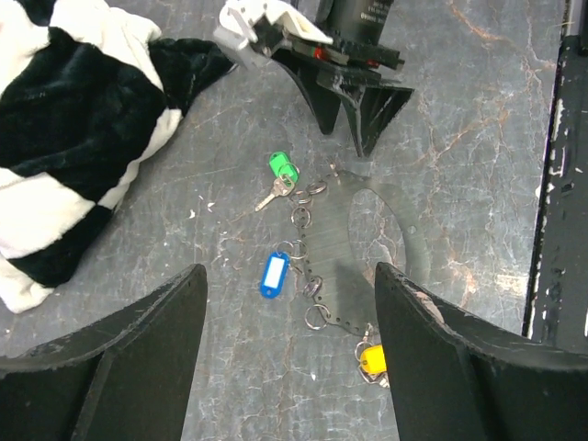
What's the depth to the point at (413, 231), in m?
The point at (413, 231) sits about 0.380 m away.
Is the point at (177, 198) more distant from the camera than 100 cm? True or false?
false
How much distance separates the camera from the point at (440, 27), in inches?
Depth: 17.9 in.
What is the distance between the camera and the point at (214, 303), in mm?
Close to 415 mm.
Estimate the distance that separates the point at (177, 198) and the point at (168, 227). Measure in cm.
Around 3.7 cm.
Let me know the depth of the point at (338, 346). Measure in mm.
About 363 mm.
